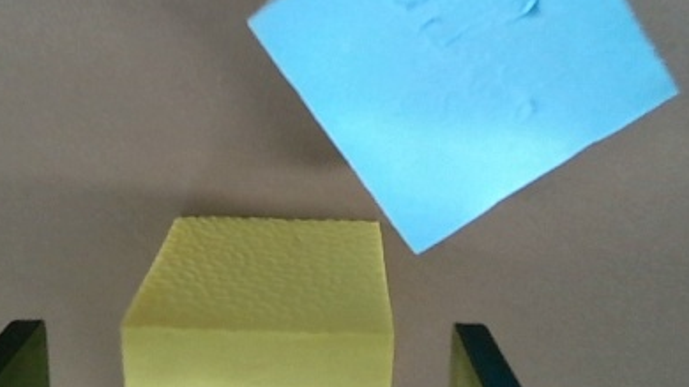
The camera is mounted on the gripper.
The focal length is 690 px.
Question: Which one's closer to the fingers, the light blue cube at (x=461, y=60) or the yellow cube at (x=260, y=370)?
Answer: the yellow cube

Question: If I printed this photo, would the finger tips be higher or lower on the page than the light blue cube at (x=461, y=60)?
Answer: lower

